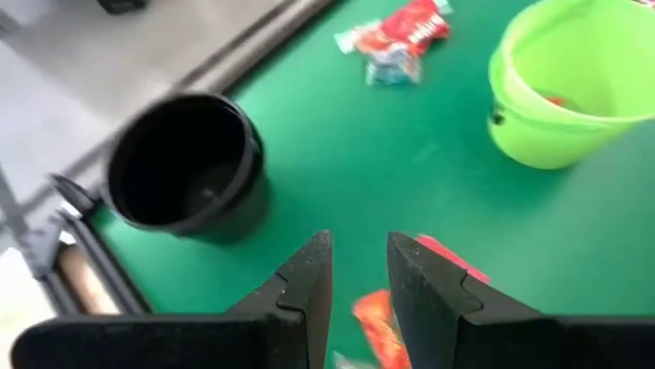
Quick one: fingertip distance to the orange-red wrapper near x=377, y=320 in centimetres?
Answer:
23.1
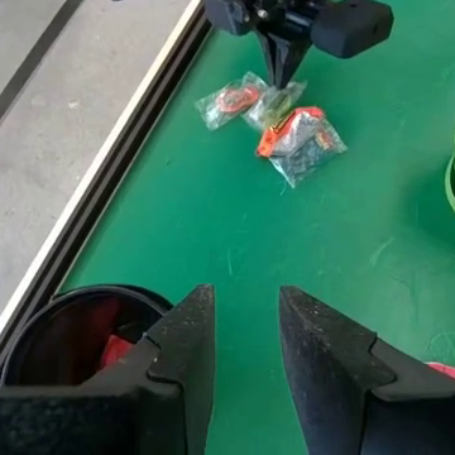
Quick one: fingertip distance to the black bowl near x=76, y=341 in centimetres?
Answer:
29.5
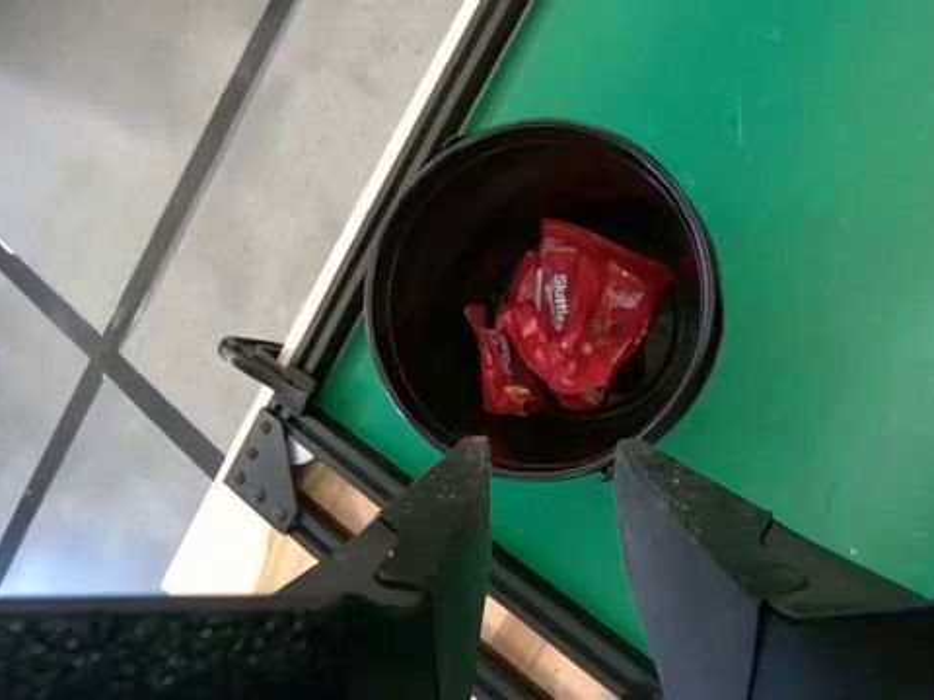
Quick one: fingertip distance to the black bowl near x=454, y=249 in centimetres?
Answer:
22.4
